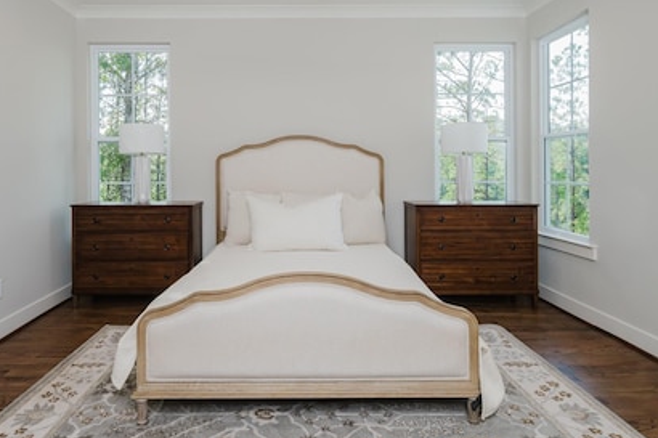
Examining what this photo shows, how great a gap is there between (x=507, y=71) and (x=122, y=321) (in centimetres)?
392

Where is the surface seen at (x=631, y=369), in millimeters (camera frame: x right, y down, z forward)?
(1641, 809, 2565)

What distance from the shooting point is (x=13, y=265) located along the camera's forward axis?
2.75 meters

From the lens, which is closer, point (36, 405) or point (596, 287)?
point (36, 405)

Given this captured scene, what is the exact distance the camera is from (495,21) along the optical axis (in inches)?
149

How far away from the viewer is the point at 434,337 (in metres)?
1.90

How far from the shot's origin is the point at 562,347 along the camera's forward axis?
9.31 ft

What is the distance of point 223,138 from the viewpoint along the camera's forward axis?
3677 mm

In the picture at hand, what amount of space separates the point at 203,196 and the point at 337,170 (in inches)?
48.6

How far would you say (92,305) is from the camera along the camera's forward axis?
11.1ft

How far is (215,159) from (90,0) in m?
1.72

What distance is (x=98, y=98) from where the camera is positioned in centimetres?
363

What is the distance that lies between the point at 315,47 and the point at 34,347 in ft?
10.2

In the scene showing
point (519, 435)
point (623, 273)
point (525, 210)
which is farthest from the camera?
point (525, 210)

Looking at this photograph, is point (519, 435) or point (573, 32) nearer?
point (519, 435)

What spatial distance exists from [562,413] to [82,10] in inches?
174

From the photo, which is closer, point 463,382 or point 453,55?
point 463,382

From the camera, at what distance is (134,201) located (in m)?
3.70

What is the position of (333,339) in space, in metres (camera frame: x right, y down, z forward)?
(0.01, 0.51, 1.88)

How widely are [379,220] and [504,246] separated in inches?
39.4

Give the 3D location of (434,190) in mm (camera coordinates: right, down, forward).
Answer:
(927, -280, 3900)

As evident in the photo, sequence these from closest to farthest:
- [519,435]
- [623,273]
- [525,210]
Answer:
[519,435] < [623,273] < [525,210]

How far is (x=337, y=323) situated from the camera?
1.87m
